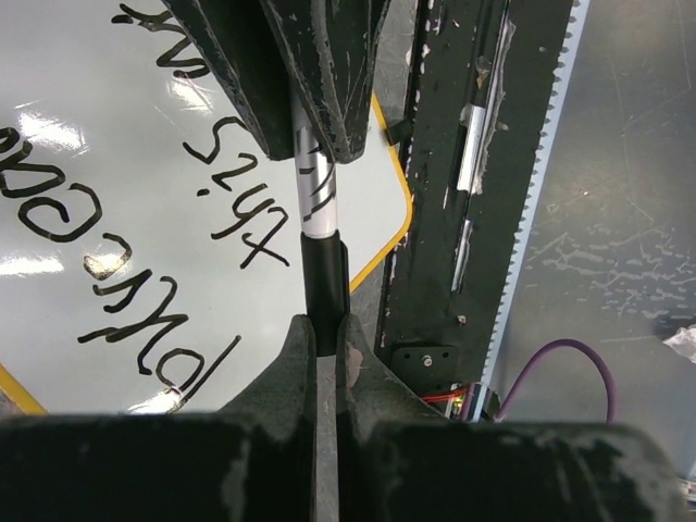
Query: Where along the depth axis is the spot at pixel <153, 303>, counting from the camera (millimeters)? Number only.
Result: 226
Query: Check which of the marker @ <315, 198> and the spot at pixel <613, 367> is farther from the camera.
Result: spot at pixel <613, 367>
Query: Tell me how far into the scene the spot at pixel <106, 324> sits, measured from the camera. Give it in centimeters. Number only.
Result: 21.0
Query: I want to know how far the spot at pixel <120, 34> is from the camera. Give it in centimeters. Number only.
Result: 20.8
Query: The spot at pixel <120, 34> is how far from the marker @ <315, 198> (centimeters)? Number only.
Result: 15.5
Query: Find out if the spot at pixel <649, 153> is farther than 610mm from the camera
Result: no
